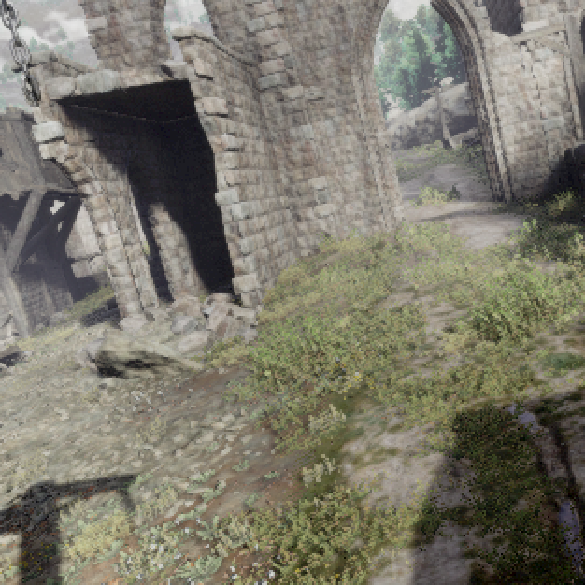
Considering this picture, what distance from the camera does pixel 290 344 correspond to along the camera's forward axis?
9.83m

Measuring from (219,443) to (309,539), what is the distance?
2892 millimetres

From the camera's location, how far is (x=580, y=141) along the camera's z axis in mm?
17250

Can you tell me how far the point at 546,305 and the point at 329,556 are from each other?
16.7 ft

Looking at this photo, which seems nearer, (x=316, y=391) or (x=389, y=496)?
(x=389, y=496)

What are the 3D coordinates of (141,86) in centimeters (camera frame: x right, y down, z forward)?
(-340, -480, 1453)

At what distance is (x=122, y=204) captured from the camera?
16.1 metres

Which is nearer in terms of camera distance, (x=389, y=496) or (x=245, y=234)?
(x=389, y=496)

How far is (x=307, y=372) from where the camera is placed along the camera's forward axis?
970cm

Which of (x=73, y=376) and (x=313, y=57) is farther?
(x=313, y=57)

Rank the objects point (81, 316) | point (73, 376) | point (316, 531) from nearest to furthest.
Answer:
point (316, 531)
point (73, 376)
point (81, 316)

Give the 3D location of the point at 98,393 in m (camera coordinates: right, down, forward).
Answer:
(-3.50, 1.86, 12.01)

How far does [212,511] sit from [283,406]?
2.06 meters

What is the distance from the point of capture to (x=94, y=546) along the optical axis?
6.60 m

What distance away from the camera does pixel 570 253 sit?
11.1m

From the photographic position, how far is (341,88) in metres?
18.6

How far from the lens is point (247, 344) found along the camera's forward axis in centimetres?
1214

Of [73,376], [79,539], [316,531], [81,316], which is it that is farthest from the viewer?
[81,316]

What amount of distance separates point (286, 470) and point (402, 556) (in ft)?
7.85

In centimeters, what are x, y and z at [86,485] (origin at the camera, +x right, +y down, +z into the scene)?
(-257, 247, 842)

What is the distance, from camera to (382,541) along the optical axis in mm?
5138

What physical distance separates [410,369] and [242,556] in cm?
344

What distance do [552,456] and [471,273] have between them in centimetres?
672
